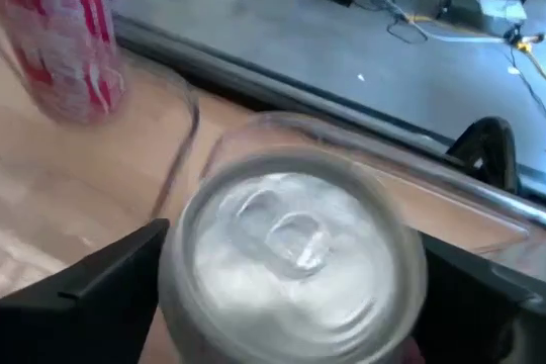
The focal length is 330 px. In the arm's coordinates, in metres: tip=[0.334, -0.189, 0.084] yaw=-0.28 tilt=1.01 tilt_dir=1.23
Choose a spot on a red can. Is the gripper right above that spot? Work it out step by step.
Red can: pixel (76, 51)
Going straight down, the gripper lands at: (281, 239)
Gap right in the image ~ -0.116 m
Gap up in the image ~ 0.138 m
Image right, in the arm's axes = (cos(yaw), sin(yaw)) = (cos(-0.28), sin(-0.28)) = (0.961, -0.276)
Image up, in the arm's axes = (-sin(yaw), cos(yaw)) = (0.276, 0.961)
Move = gap right * image right + gap up * image up = -0.116 * (0.961, -0.276) + 0.138 * (0.276, 0.961) = (-0.073, 0.165) m
Target = tip + move = (0.334, -0.189) + (-0.073, 0.165) = (0.261, -0.024) m
Length of the move = sqrt((-0.073)**2 + 0.165**2) = 0.180 m
Lined up (within 0.02 m)? 0.180 >= 0.02, so no
